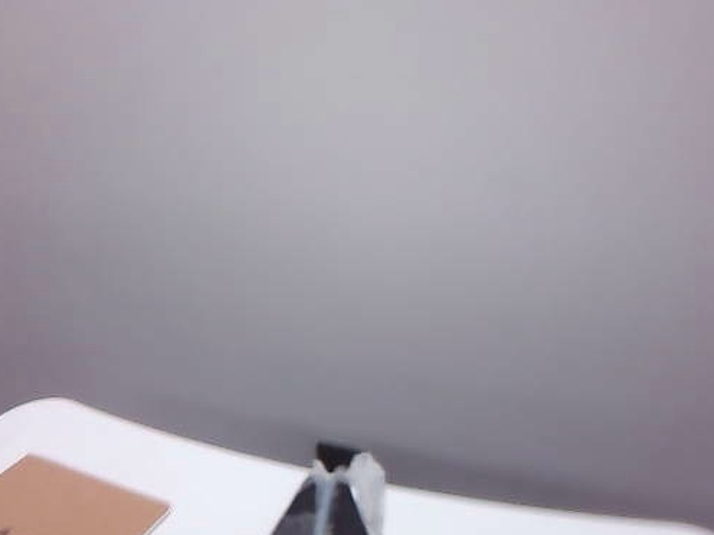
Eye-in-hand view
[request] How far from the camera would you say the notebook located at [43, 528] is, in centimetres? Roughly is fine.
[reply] 57 centimetres
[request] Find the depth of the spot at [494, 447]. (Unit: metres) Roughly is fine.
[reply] 0.93 metres
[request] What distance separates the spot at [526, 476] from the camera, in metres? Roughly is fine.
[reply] 0.93 metres
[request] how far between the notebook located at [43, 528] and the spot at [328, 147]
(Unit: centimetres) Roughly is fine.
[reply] 51 centimetres
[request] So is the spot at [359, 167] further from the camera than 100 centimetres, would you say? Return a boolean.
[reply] False
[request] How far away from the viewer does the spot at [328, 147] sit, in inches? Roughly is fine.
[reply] 33 inches
